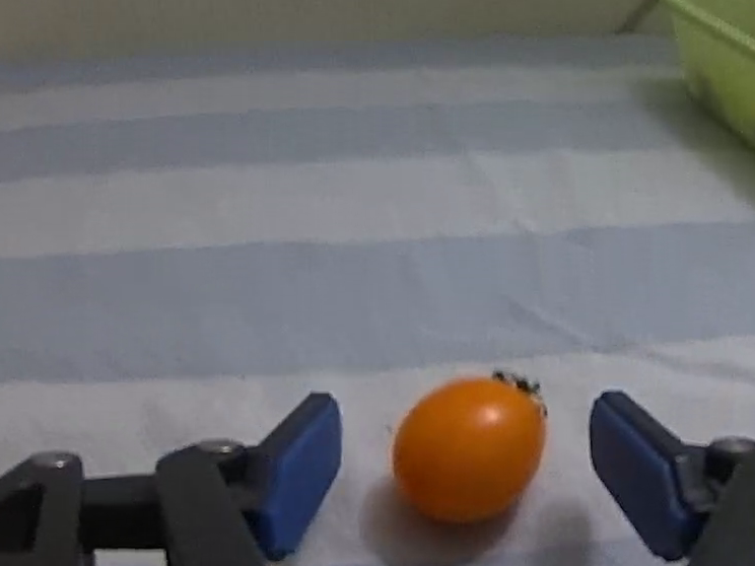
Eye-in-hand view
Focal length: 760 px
Measured across, the orange tomato at (467, 450) comes to 32 millimeters.
Measured from the camera, the orange tomato at (467, 450) is 147 millimeters away.
